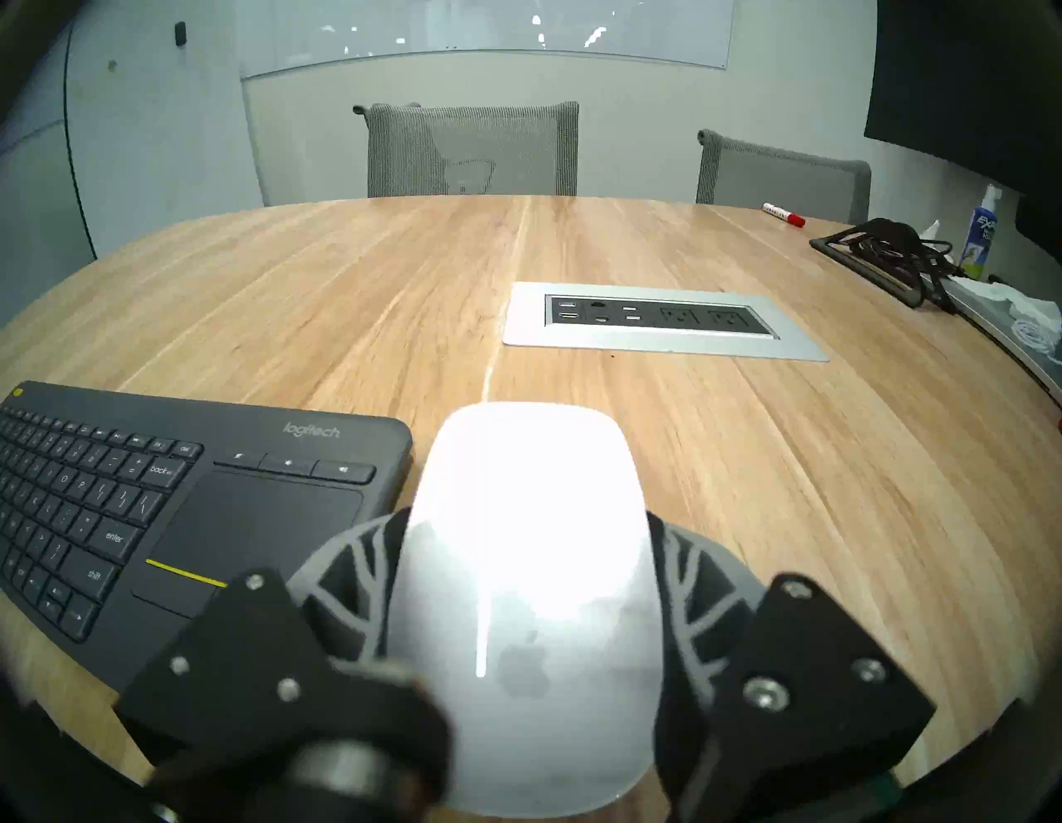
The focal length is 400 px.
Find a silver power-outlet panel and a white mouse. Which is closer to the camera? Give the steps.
Silver power-outlet panel: at (661, 322), depth ~ 31.9 cm
White mouse: at (528, 575), depth ~ 8.9 cm
Comparison: 8.9 < 31.9
Closer: white mouse
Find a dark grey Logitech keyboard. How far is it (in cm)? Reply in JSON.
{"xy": [173, 505], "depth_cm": 14.4}
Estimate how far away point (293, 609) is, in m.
0.065
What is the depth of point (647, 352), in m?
0.282
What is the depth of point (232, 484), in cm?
15.5
